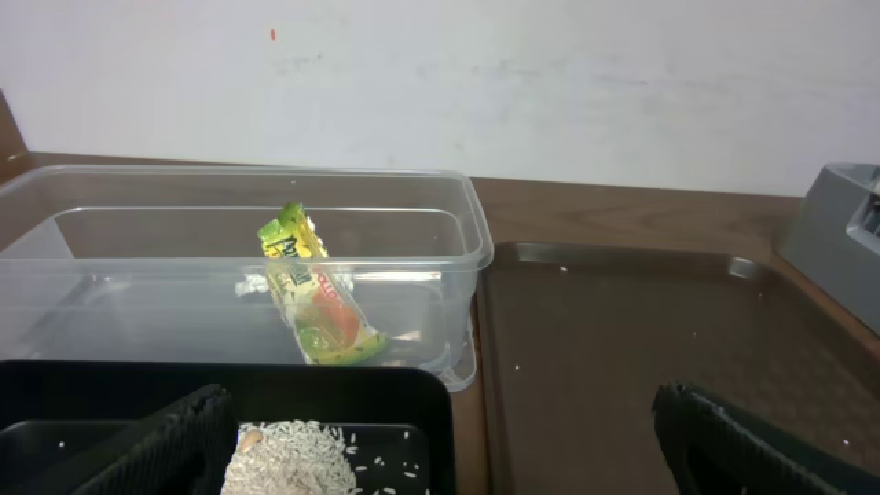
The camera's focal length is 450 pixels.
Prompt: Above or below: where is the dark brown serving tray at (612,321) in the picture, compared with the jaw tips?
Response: In the picture, the dark brown serving tray at (612,321) is above the jaw tips.

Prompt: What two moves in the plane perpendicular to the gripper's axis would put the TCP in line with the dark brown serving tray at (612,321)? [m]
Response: The gripper should go 0.140 m right and 0.145 m down.

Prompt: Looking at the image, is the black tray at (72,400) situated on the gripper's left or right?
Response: I'd say left.

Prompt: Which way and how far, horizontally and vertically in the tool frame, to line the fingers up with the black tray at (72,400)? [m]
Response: In the gripper's own frame, pointing the fingers straight at the black tray at (72,400) calls for a shift of 0.216 m left and 0.121 m down.

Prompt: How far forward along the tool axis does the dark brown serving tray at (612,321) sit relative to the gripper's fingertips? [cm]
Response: Roughly 23.5 cm.

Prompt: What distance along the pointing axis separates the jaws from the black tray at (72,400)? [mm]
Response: Still 120 mm.

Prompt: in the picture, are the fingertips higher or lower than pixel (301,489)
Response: The fingertips are higher in the picture.

